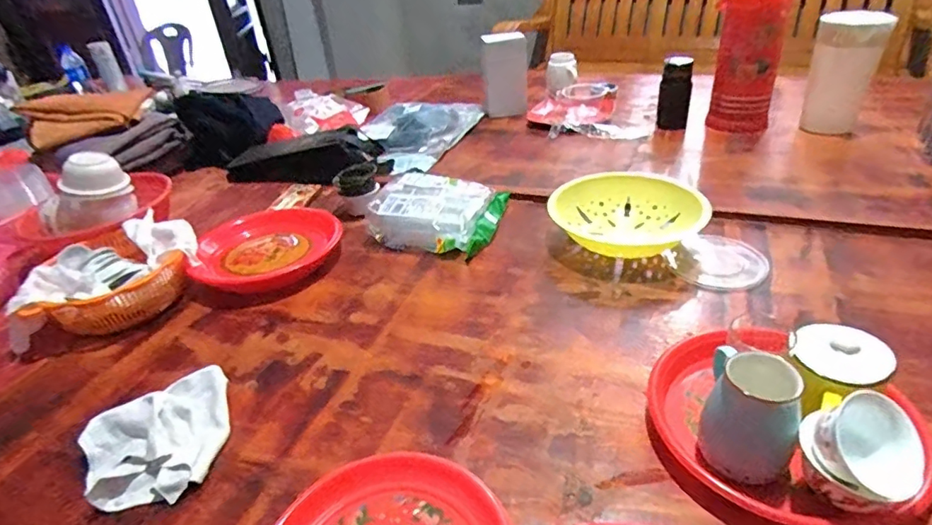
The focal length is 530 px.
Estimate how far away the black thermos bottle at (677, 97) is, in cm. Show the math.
Edge pixels: (680, 55), (669, 131)
Physical span ≈ 18.0 cm
Apparent span = √((680 - 669)² + (131 - 55)²) = 77 px
Distance from the camera = focal length × physical span / apparent span = 530 × 18.0 / 77 = 123.9 cm
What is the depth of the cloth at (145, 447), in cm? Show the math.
Edge pixels: (85, 484), (230, 419)
Physical span ≈ 18.3 cm
Apparent span = √((230 - 85)² + (484 - 419)²) = 159 px
Distance from the camera = focal length × physical span / apparent span = 530 × 18.3 / 159 = 61.0 cm
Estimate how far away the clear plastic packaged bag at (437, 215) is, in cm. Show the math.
Edge pixels: (367, 206), (498, 227)
Physical span ≈ 24.5 cm
Apparent span = √((498 - 367)² + (227 - 206)²) = 133 px
Distance from the camera = focal length × physical span / apparent span = 530 × 24.5 / 133 = 97.6 cm
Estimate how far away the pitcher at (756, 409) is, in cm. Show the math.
Edge pixels: (750, 350), (750, 485)
Physical span ≈ 12.8 cm
Apparent span = 485 - 350 = 135 px
Distance from the camera = focal length × physical span / apparent span = 530 × 12.8 / 135 = 50.3 cm
